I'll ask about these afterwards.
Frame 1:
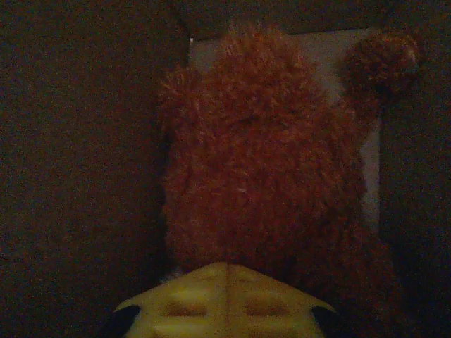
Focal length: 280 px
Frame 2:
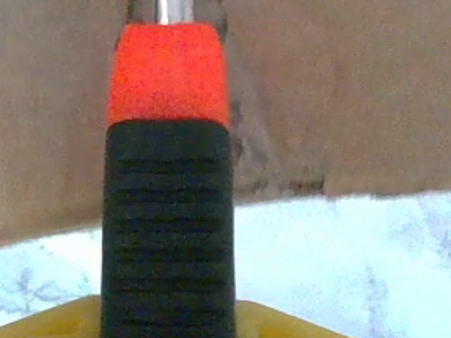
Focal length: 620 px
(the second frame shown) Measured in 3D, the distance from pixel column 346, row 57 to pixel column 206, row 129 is 3.6 centimetres.
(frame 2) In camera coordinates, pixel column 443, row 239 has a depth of 31.8 centimetres.
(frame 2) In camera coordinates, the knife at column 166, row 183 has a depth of 7.1 centimetres.
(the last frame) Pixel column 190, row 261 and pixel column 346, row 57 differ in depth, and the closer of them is pixel column 190, row 261.
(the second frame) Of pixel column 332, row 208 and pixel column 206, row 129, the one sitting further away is pixel column 332, row 208.
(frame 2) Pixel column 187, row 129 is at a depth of 7.2 centimetres.
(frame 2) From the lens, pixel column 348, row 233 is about 30.5 centimetres away.
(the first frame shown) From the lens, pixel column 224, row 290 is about 7.6 centimetres away.
